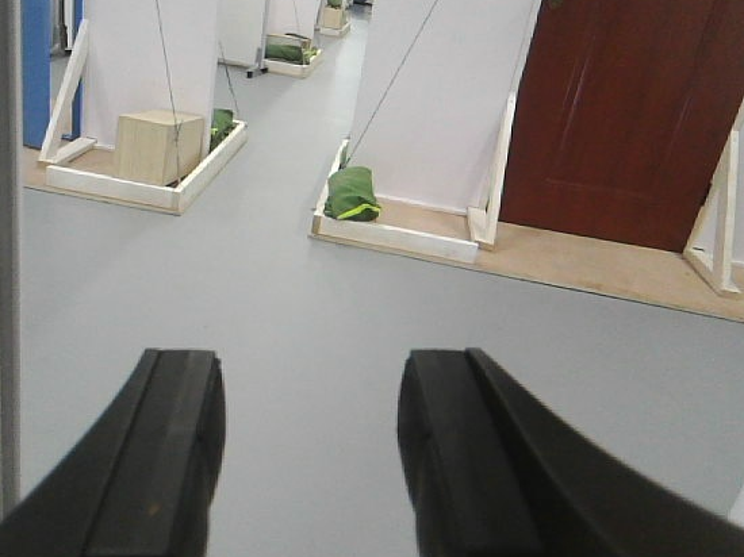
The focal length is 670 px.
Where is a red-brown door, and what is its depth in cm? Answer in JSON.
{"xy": [652, 77], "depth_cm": 273.5}
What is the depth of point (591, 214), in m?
2.967
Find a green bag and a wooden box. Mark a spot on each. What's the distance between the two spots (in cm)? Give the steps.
Green bag: at (353, 195), depth ≈ 258.3 cm
Wooden box: at (158, 145), depth ≈ 266.0 cm
Difference in the image plane ≈ 79.3 cm
Depth difference = 266.0 − 258.3 = 7.7 cm
Total distance = √(difference in the image plane² + depth difference²) = √(79.3² + 7.7²) = 79.7 cm
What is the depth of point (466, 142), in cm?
292.4
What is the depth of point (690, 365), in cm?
212.0
